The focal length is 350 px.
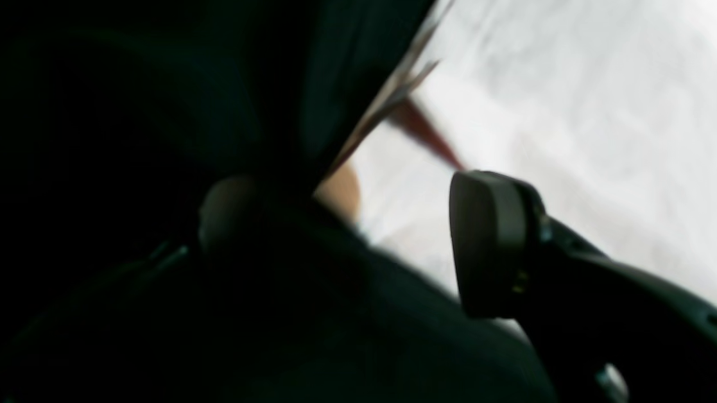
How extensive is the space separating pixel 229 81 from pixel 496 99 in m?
0.139

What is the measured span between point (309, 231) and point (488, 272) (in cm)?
8.9

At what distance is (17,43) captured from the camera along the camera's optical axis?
0.458 ft

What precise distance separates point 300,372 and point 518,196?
0.108 metres

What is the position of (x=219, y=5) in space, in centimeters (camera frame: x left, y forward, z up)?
(6.3, 16.2, 9.0)

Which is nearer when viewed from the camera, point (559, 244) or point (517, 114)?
point (559, 244)

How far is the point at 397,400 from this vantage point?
0.137 meters

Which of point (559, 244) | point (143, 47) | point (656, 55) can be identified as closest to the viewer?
point (559, 244)

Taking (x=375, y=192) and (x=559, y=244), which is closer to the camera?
(x=559, y=244)

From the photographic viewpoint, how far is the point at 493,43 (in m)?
0.207

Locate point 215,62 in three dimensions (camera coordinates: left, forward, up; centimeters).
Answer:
(6.4, 15.9, 6.2)

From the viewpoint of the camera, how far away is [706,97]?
208mm

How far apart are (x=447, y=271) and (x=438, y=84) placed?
0.336ft

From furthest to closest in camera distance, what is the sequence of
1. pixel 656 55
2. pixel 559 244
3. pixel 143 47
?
1. pixel 656 55
2. pixel 143 47
3. pixel 559 244

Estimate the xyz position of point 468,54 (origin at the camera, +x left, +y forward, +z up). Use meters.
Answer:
(-0.063, 0.202, 0.085)

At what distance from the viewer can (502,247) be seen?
77 millimetres

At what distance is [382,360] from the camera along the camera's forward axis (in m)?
0.139

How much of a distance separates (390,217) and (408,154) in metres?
0.035

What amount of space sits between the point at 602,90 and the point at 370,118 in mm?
141

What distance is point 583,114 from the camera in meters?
0.196

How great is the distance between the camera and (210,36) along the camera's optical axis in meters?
0.159

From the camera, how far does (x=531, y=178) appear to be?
17.8 cm
